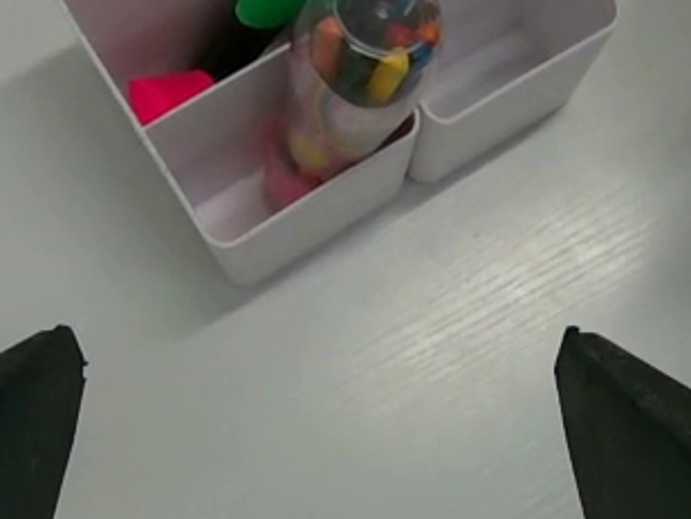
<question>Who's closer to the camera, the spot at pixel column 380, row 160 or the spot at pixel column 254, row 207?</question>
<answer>spot at pixel column 380, row 160</answer>
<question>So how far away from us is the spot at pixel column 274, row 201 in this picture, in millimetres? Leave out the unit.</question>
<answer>376</answer>
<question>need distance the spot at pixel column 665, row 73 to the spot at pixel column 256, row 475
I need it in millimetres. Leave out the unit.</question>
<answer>266</answer>
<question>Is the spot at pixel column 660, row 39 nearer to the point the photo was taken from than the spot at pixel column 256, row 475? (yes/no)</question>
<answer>No</answer>
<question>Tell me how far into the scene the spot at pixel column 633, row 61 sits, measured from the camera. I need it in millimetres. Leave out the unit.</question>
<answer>418</answer>
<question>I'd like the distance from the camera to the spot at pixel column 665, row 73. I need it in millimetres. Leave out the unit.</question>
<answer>417</answer>
